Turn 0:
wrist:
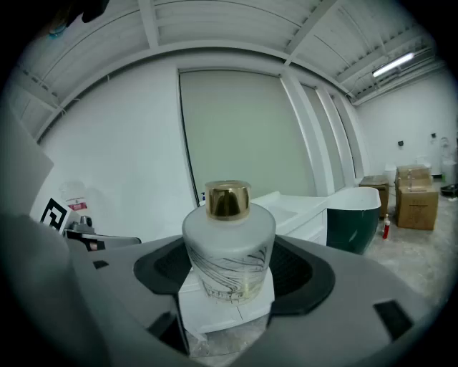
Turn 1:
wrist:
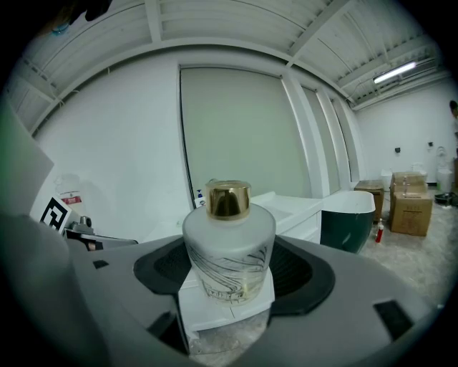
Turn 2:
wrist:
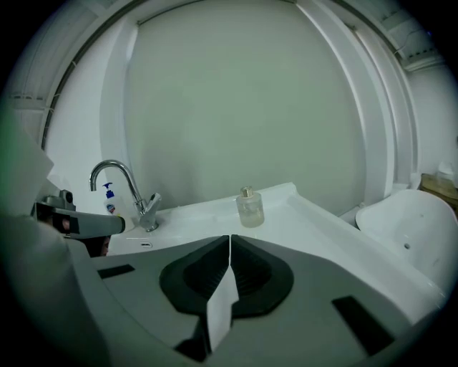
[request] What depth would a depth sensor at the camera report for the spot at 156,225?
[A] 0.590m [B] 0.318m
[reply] B
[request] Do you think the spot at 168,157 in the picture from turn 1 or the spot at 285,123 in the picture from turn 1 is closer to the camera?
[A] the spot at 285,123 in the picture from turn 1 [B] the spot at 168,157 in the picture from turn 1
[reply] B
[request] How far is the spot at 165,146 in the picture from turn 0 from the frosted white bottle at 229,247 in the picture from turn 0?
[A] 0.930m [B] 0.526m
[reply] A
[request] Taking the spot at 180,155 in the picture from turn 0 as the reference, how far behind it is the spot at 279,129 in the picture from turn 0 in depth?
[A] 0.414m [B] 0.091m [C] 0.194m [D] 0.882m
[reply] A
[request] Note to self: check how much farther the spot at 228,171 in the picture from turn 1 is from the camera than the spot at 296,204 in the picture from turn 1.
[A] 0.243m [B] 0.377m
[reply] B
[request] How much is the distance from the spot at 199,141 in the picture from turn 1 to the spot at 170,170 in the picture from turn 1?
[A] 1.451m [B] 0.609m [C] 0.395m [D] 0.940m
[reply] C
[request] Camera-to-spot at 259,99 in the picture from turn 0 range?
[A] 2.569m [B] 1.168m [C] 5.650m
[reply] B
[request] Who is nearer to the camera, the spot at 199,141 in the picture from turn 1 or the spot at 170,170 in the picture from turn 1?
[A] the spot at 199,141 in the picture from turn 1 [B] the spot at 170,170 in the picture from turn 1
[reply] B
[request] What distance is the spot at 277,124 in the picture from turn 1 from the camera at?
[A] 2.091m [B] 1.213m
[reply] B
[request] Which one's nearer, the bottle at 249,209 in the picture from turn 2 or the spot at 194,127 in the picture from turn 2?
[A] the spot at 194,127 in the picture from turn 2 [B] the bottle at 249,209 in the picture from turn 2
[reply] B
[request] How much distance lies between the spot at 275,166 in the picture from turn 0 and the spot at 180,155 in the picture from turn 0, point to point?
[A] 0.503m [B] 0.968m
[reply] B
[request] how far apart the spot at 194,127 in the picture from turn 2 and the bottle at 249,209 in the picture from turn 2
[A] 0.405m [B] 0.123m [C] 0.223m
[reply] A
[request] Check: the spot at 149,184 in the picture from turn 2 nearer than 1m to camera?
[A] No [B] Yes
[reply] B
